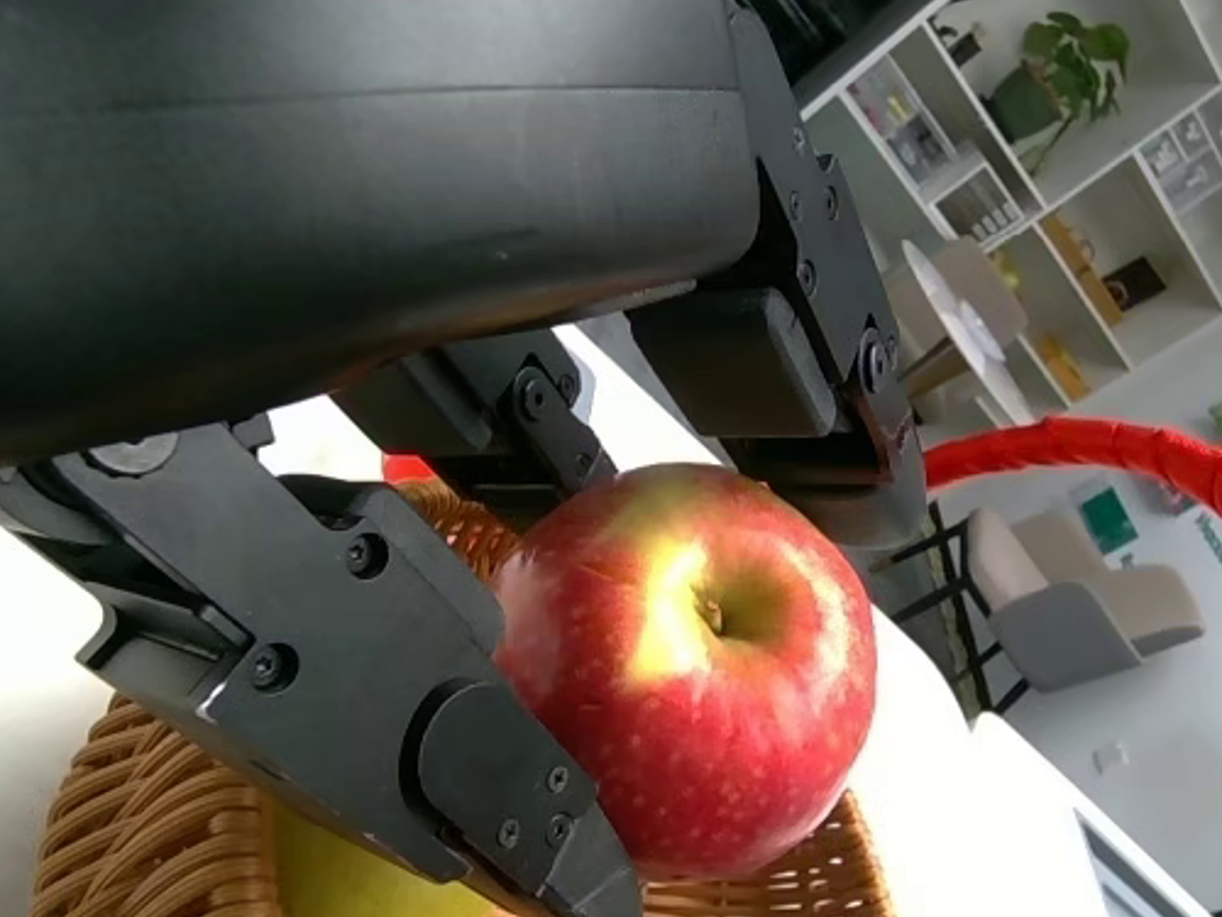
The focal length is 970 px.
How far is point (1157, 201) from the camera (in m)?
3.696
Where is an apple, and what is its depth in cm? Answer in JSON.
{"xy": [695, 700], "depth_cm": 13.4}
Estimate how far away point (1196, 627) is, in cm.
277.3
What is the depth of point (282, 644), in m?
0.087
